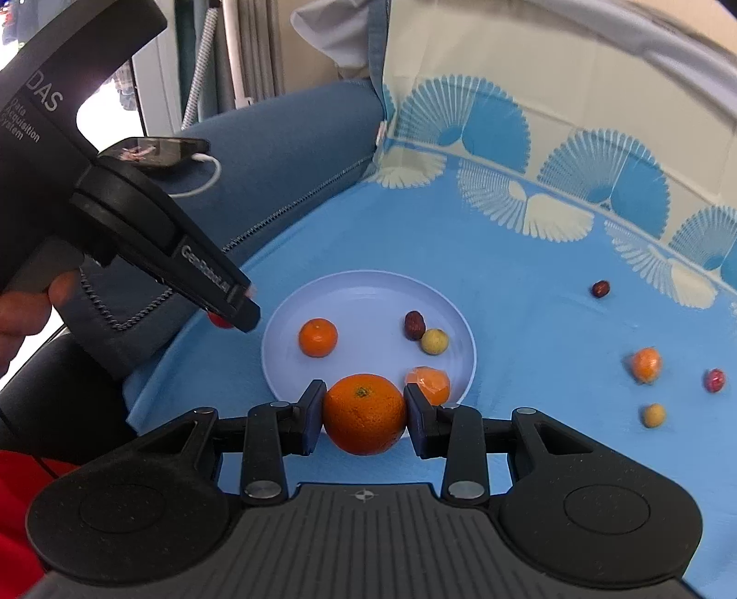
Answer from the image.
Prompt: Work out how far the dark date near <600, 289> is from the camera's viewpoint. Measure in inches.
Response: 15.0

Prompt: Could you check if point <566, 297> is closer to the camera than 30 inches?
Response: Yes.

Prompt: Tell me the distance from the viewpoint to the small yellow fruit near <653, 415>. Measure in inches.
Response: 9.8

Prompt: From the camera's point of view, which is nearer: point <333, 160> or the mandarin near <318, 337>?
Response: mandarin near <318, 337>

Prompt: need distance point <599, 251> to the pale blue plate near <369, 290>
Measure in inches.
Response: 15.3

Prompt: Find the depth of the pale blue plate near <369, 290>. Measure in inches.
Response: 14.8

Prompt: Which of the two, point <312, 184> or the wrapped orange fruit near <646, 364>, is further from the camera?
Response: point <312, 184>

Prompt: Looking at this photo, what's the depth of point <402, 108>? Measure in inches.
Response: 22.9

